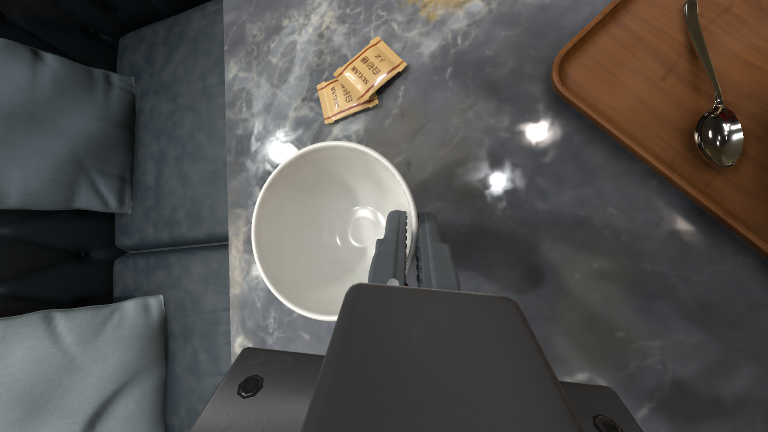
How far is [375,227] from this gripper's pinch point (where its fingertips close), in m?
0.053

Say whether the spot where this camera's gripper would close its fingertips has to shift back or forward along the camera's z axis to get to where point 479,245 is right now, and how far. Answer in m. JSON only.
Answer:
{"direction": "forward", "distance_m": 0.084}

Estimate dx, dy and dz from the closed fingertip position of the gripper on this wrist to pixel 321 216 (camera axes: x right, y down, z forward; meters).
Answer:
(-0.067, -0.004, 0.049)

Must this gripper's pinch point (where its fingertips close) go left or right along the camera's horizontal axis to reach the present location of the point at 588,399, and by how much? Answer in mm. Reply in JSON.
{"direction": "right", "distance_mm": 24}

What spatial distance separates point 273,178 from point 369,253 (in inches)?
3.54

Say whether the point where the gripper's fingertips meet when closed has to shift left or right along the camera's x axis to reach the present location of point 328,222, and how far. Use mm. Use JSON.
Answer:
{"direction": "left", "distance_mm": 62}

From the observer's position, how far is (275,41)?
1.087 feet

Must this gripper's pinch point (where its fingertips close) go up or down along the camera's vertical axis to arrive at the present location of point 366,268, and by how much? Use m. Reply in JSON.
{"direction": "down", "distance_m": 0.036}

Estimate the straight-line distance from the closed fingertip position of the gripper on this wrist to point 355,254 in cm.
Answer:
6.8

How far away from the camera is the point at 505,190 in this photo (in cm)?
25.0

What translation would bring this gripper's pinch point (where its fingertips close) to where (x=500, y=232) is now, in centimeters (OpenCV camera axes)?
(9.0, 1.0, 8.1)

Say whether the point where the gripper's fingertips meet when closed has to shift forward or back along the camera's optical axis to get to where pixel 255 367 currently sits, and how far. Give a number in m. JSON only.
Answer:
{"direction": "back", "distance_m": 0.111}

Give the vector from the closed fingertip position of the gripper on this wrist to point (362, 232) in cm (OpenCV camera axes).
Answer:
(-3.4, 0.9, 5.0)

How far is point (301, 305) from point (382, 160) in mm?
98

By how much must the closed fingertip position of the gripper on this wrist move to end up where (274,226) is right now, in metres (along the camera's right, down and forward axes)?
(-0.092, 0.002, 0.017)

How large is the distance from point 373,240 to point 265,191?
0.285 feet

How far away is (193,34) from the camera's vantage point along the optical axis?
792 mm

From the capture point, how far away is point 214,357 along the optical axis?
684 millimetres

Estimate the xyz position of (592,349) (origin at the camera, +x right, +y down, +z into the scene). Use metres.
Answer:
(0.172, 0.110, 0.223)

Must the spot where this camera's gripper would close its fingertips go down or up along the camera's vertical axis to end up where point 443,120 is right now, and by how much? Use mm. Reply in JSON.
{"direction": "up", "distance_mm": 100}
